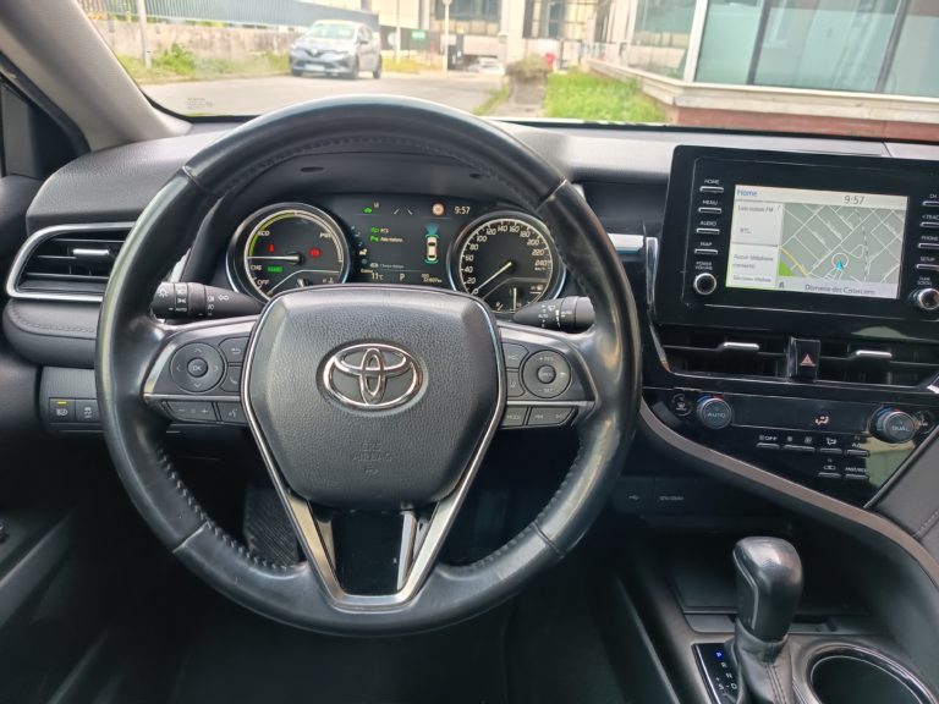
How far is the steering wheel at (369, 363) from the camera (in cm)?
47.6
